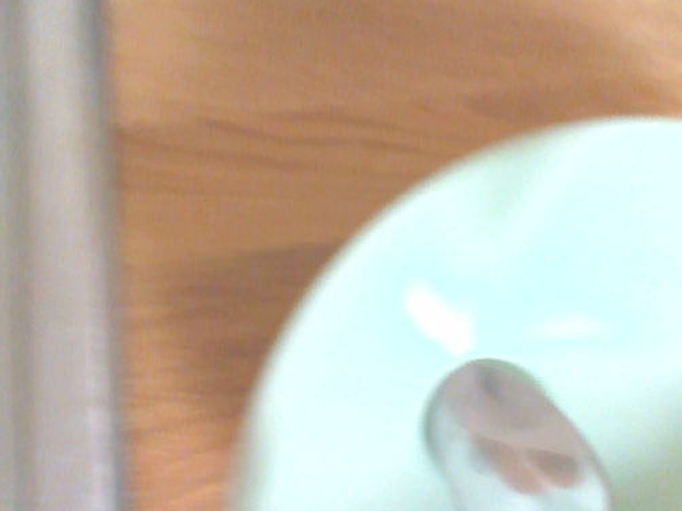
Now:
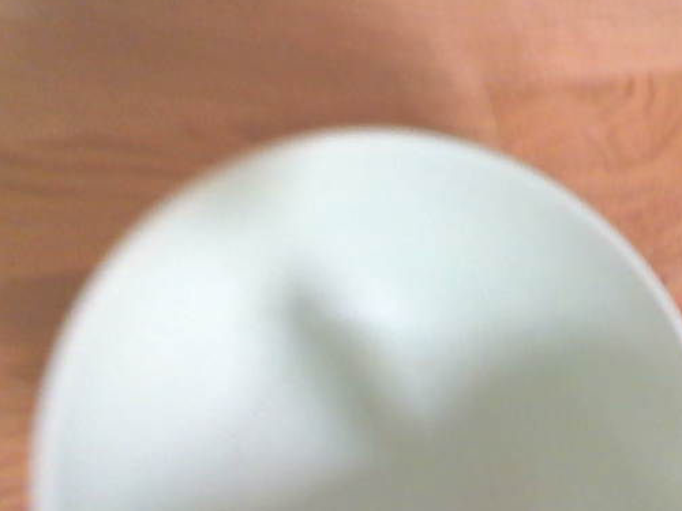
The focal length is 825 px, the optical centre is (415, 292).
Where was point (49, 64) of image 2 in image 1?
[284, 35]
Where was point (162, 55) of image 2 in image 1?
[396, 26]
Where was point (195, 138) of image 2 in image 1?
[428, 113]
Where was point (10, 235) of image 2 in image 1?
[242, 209]
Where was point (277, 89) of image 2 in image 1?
[513, 62]
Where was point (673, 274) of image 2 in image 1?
out of view
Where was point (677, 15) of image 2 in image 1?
out of view
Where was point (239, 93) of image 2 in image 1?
[474, 66]
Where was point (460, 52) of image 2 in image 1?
out of view
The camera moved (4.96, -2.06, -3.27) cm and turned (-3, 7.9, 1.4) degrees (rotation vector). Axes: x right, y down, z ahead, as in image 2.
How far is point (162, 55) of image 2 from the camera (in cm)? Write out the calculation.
Same point in image 1: (396, 26)
Lens distortion: small
Corrected for the turn = (396, 26) rotated by (3, -7.9, -1.4) degrees = (272, -25)
Shift in x = 272 - 162 = 110 px
Pixels from centre = 272 - 415 = -143 px
Depth = (focal length × move right - pixels from centre × move ahead) / shift = (825 × 4.96 - (-143) × (-3.27)) / 110 = (4092 - 467.61) / 110 = 3624.39 / 110 = 32.9 cm
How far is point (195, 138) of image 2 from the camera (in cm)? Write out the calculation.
Same point in image 1: (428, 113)
Lens distortion: small
Corrected for the turn = (428, 113) rotated by (3, -7.9, -1.4) degrees = (308, 67)
Shift in x = 308 - 195 = 113 px
Pixels from centre = 308 - 415 = -107 px
Depth = (focal length × move right - pixels from centre × move ahead) / shift = (825 × 4.96 - (-107) × (-3.27)) / 113 = (4092 - 349.89) / 113 = 3742.11 / 113 = 33.1 cm
